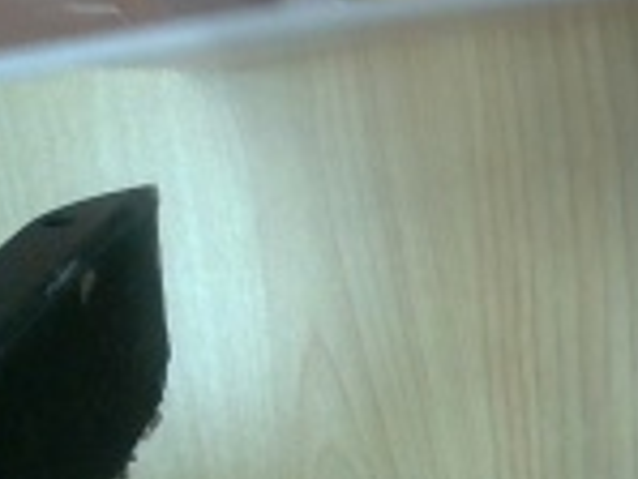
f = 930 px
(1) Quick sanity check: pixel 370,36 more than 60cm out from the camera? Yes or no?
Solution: no
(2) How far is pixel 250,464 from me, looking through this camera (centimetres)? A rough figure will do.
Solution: approx. 27cm
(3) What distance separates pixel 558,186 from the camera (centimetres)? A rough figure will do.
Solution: approx. 24cm
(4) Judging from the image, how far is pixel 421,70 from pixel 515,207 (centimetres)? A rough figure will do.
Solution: approx. 4cm
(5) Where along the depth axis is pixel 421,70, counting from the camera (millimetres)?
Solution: approx. 243mm
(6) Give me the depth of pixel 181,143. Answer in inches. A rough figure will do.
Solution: approx. 10in
